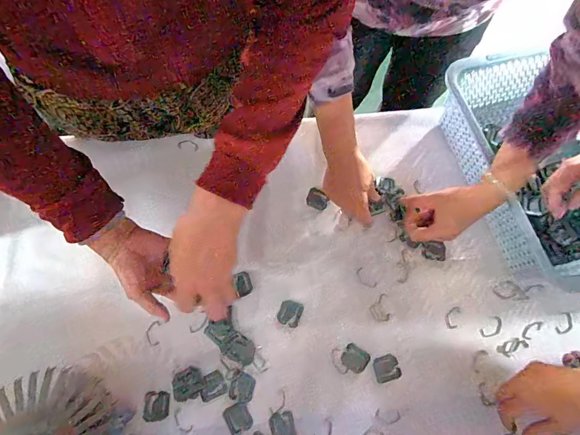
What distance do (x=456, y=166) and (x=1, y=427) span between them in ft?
2.558

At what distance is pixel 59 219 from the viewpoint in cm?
39.0

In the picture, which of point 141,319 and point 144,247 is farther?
point 141,319

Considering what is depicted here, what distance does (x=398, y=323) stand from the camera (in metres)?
0.547

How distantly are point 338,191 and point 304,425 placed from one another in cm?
34.9

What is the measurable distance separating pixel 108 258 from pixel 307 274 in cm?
29.8

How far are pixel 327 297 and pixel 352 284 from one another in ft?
0.156

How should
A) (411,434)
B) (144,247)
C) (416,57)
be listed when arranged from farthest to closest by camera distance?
(416,57) > (411,434) > (144,247)

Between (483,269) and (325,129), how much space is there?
13.83 inches

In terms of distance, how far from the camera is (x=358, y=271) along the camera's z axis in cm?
57.5

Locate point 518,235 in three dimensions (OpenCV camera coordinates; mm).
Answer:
(341, 26, 518)

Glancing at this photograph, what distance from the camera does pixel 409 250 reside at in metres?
0.584

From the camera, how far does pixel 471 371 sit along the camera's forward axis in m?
0.527

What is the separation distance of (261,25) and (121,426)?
560mm

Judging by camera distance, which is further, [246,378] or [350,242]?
[350,242]

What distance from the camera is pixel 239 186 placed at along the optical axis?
337 mm

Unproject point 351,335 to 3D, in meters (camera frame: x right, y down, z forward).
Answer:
(0.097, 0.186, 0.549)

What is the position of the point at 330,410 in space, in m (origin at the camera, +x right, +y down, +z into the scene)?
(0.060, 0.284, 0.510)

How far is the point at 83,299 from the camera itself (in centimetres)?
53.8

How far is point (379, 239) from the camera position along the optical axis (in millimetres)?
586

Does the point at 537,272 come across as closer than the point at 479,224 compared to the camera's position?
Yes

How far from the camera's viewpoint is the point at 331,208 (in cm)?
59.8

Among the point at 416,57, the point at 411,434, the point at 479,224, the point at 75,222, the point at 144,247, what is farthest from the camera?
the point at 416,57
